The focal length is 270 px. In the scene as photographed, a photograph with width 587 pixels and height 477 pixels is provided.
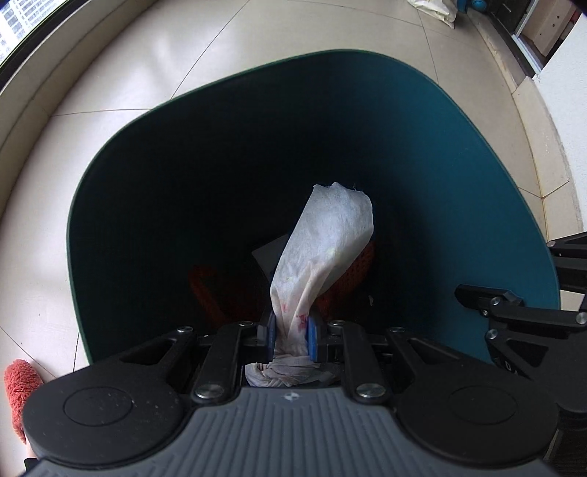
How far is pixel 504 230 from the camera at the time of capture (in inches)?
6.04

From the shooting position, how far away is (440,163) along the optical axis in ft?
0.623

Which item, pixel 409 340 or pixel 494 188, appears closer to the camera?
pixel 409 340

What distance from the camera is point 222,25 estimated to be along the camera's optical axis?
59.9cm

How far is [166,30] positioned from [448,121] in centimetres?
92.7

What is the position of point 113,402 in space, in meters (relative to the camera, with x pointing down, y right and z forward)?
(0.038, -0.046, 0.051)

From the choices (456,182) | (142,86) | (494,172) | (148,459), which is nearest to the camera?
(148,459)

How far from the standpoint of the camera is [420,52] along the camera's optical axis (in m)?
0.584

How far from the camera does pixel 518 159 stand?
1.609ft

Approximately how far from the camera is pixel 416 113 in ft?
0.583

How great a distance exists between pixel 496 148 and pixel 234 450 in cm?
72.7

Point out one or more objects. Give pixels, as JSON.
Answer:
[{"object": "stained white tissue", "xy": [323, 250]}]

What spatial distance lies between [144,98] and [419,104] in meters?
0.605

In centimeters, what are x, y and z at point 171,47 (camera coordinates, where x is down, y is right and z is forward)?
(-57.9, -34.5, 56.8)

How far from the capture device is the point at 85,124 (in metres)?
0.488

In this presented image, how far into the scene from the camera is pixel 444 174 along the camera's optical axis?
0.192m

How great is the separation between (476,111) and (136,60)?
943 mm

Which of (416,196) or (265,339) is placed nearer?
(265,339)
